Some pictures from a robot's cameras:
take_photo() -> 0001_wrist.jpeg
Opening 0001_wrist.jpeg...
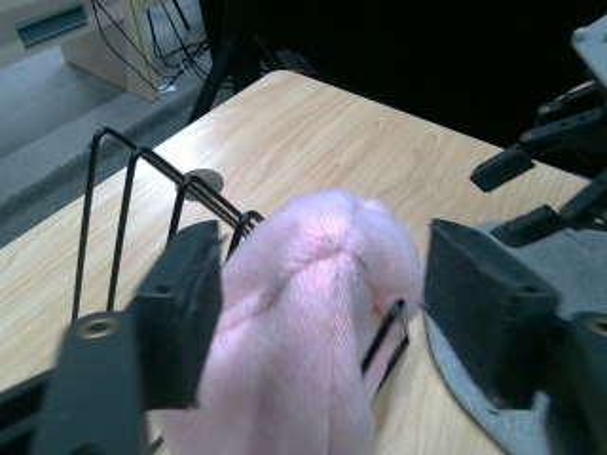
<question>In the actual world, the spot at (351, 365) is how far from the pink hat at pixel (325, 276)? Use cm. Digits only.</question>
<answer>2.5</answer>
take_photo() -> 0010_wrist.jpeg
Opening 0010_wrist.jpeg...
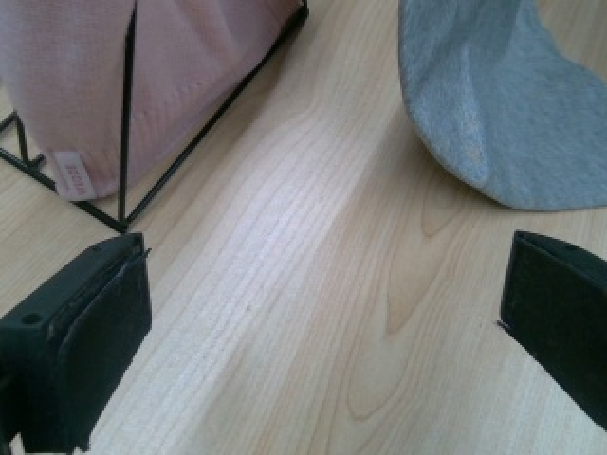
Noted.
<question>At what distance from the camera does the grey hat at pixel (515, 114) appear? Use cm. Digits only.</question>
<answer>25.6</answer>
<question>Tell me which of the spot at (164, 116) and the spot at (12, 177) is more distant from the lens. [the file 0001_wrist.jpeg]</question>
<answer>spot at (164, 116)</answer>
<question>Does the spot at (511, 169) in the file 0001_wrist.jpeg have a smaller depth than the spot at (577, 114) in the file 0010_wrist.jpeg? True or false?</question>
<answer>false</answer>
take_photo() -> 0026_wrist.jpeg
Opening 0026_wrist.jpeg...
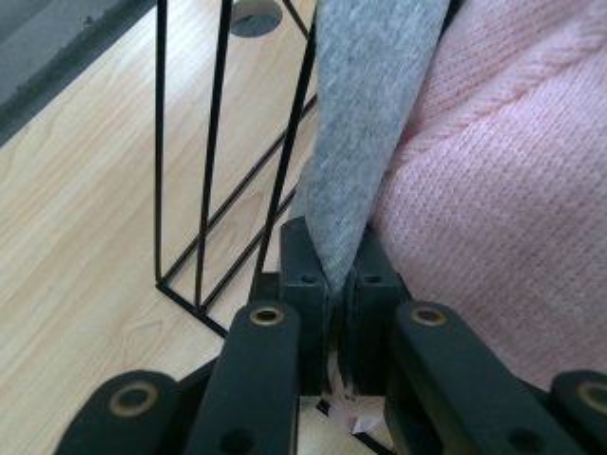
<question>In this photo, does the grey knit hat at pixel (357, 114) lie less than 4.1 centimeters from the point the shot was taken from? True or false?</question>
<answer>false</answer>
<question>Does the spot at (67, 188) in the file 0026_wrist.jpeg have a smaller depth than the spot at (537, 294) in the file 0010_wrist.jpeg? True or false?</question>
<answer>false</answer>
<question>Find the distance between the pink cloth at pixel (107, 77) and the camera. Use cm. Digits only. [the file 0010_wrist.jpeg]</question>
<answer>14.1</answer>
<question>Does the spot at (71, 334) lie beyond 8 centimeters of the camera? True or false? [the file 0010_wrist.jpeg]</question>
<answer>false</answer>
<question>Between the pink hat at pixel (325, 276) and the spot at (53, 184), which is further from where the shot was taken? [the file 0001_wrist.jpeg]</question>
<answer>spot at (53, 184)</answer>
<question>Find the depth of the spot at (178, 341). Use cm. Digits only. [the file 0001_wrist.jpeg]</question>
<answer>7.2</answer>
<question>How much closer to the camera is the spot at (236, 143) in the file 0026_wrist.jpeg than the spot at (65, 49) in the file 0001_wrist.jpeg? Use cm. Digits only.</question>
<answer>139.0</answer>
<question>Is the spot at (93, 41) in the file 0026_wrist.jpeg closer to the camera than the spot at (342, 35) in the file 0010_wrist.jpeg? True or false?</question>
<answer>false</answer>
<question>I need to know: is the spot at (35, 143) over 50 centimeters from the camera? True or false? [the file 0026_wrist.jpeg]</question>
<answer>false</answer>
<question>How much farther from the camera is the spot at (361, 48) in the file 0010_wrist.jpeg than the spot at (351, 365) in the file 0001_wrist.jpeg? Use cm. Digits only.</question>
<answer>15.8</answer>
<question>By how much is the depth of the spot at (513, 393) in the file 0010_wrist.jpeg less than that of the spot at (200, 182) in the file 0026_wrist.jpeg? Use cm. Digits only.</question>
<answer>7.4</answer>
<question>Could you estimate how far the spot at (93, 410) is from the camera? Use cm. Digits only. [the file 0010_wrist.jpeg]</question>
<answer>7.0</answer>
